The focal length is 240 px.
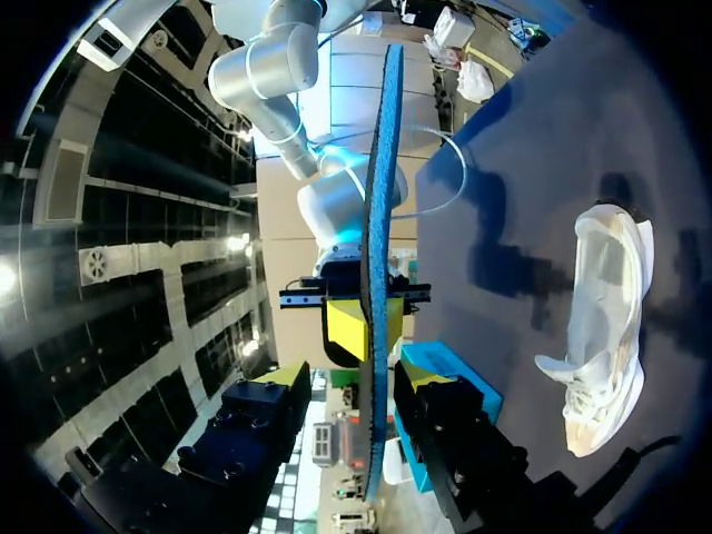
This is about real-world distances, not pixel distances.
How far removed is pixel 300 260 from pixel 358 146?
1235mm

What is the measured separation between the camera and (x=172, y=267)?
168.49 inches

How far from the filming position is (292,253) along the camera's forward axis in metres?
2.240

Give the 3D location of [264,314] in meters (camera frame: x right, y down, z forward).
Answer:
(-3.123, 1.449, 7.717)

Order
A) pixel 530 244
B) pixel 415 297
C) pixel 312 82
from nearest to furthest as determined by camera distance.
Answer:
pixel 415 297 < pixel 312 82 < pixel 530 244

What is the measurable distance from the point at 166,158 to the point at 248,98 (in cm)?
527.5

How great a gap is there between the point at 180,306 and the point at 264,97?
19.398ft

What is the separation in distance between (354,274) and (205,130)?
6.911 meters

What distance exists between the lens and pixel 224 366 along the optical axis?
6.042 metres

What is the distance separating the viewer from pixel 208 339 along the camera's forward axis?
17.881ft

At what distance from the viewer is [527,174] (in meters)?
0.306

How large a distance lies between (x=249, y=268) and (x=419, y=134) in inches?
271.87

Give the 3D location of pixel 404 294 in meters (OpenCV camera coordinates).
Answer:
(0.044, 0.019, 0.203)

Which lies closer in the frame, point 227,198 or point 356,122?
point 356,122

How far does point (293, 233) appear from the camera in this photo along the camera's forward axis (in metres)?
2.166

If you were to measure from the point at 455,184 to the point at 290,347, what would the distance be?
2.450 metres

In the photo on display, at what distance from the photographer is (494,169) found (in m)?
0.407

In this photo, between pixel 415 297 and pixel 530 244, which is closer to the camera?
pixel 415 297

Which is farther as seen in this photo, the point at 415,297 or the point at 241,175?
the point at 241,175

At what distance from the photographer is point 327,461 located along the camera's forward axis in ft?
7.488

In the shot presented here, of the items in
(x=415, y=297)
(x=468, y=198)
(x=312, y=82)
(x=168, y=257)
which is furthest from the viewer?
(x=168, y=257)

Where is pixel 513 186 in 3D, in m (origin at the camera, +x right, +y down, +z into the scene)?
(0.307, -0.166, 0.355)

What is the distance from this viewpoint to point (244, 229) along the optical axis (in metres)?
7.046
